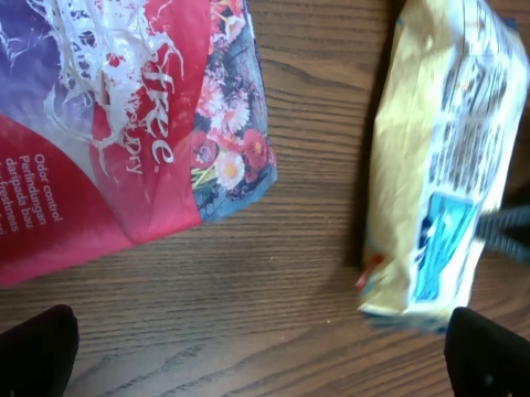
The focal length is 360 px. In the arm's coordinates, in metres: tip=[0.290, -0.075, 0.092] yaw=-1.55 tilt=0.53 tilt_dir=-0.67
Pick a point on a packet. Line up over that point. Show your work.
Packet: at (457, 84)
Where the gripper would land: (185, 250)
Error right in the picture ≈ 0.151 m
Error up in the picture ≈ 0.096 m
Picture right, in the arm's axes = (cos(yaw), sin(yaw)) = (cos(-1.55), sin(-1.55)) = (0.021, -1.000)
Picture up, in the arm's axes = (-sin(yaw), cos(yaw)) = (1.000, 0.021)
Move = error right × picture right + error up × picture up = 0.151 × (0.021, -1.000) + 0.096 × (1.000, 0.021) = (0.099, -0.149) m
Target = tip + move = (0.290, -0.075) + (0.099, -0.149) = (0.389, -0.224) m
Length of the move = √(0.099² + (-0.149)²) = 0.179 m
Lined up already (within 0.02 m)? 0.179 ≥ 0.02, so no
